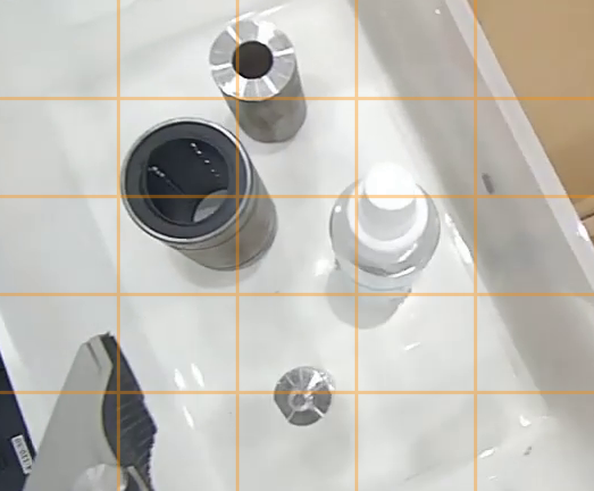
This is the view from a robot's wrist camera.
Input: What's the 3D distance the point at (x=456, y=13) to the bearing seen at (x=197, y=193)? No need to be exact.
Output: around 15 cm
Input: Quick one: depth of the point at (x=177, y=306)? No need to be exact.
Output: around 29 cm
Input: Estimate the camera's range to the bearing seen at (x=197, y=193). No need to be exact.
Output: around 29 cm
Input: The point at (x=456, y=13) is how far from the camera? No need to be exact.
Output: around 20 cm
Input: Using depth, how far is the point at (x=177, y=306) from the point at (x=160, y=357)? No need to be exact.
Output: around 3 cm
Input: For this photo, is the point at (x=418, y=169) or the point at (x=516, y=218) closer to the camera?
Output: the point at (x=516, y=218)
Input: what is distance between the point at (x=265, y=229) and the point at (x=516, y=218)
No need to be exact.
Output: around 12 cm
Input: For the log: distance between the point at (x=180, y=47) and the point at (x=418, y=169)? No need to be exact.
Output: around 14 cm
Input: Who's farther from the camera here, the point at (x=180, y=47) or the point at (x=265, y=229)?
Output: the point at (x=180, y=47)
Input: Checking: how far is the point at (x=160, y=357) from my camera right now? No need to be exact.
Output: around 29 cm
